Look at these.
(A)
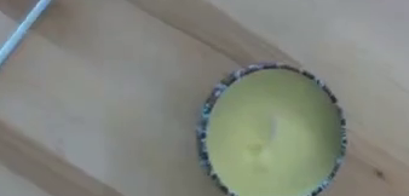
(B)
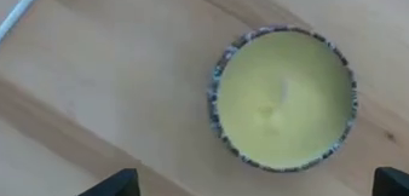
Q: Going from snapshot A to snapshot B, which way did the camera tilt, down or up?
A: down
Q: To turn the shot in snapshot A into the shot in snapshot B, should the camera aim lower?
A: yes
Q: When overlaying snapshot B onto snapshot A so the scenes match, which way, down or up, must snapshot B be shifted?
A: down
